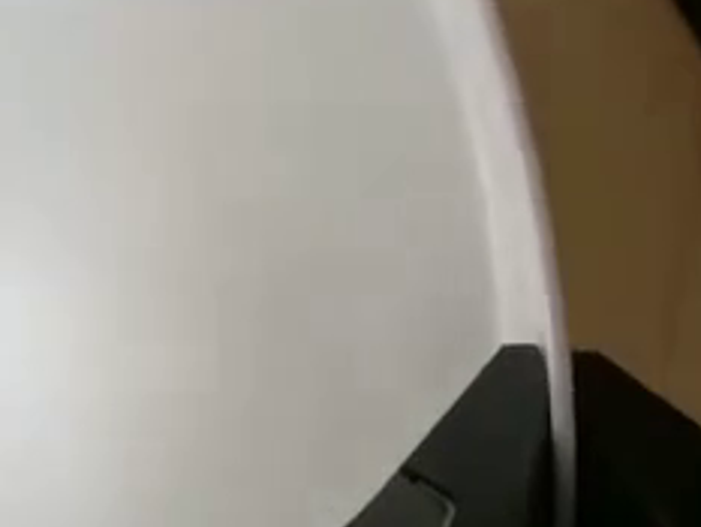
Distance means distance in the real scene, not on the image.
pixel 434,374 to pixel 332,152 dist: 0.034 m
pixel 332,152 distance from viewpoint: 0.137 m
viewer distance to pixel 19,284: 0.178 m
estimated depth of pixel 284,19: 0.137 m
pixel 434,374 depth: 0.132 m
